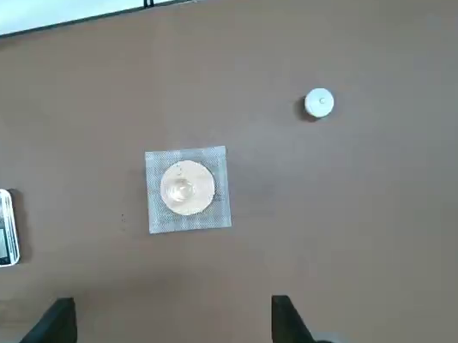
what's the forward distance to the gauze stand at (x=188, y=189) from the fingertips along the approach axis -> 35.2 cm
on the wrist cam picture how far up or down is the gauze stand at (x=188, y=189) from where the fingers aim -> up: 0.4 cm
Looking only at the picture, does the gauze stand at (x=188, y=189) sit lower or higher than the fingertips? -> higher
